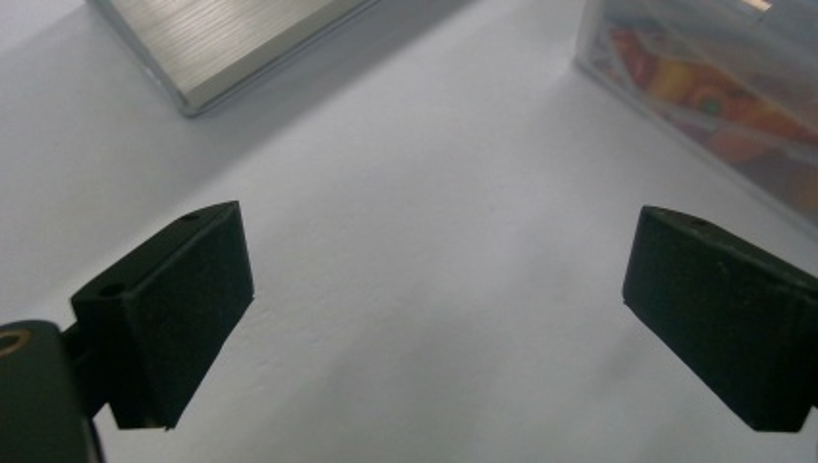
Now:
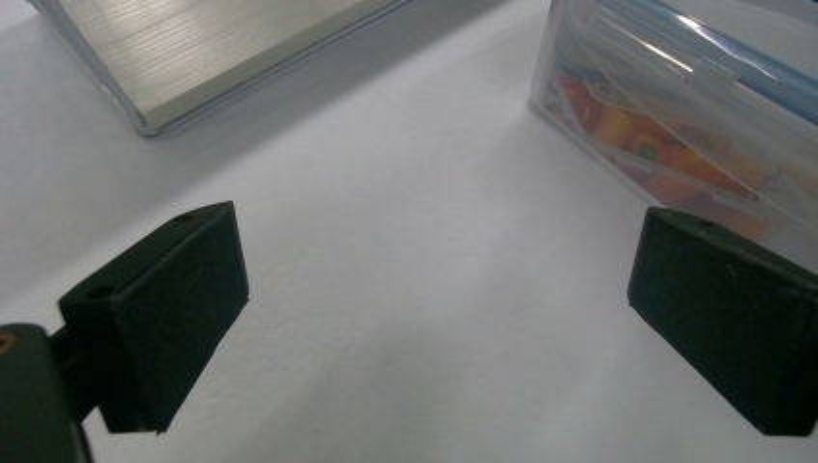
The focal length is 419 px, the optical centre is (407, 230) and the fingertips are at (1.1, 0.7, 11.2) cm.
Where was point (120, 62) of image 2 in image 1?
[161, 44]
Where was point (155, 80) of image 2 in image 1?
[194, 59]
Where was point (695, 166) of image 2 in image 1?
[767, 119]
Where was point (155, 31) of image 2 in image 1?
[192, 11]
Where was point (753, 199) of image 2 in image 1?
out of view
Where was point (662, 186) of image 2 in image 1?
[727, 144]
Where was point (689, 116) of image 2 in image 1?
[763, 63]
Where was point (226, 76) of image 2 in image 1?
[261, 51]
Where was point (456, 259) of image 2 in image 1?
[497, 229]
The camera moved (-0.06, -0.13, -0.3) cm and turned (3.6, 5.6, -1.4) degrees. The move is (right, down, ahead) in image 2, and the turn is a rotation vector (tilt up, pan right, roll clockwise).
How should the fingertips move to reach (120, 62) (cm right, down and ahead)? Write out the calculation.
In image 1: (161, 44)
Lens distortion: small
With the camera's turn undone = (161, 44) rotated by (-3.6, -5.6, 1.4) degrees = (115, 57)
Parallax in x = 115 - 120 = -5 px, too small to triangulate
Depth by eye ≈ 20.4 cm
Right of the camera ≈ -14.1 cm
Down from the camera ≈ -8.3 cm
From the fingertips = (right, down, depth) - fingertips = (-14.1, -8.3, 20.4) - (1.1, 0.7, 11.2) = (-15.2, -9.0, 9.2) cm
Is that point where the fingertips would close? no
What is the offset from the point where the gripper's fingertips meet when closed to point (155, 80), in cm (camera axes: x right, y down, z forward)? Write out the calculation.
In image 1: (194, 59)
Lens distortion: small
With the camera's turn undone = (194, 59) rotated by (-3.6, -5.6, 1.4) degrees = (150, 75)
Parallax in x = 150 - 155 = -5 px, too small to triangulate
Depth by eye ≈ 19.6 cm
Right of the camera = (x - centre x) × depth / focal length = (155 - 407) × 19.6 / 419 = -11.8 cm
Down from the camera = (y - centre y) × depth / focal length = (80 - 230) × 19.6 / 419 = -7.0 cm
From the fingertips = (right, down, depth) - fingertips = (-11.8, -7.0, 19.6) - (1.1, 0.7, 11.2) = (-12.9, -7.7, 8.4) cm
Is that point where the fingertips would close? no
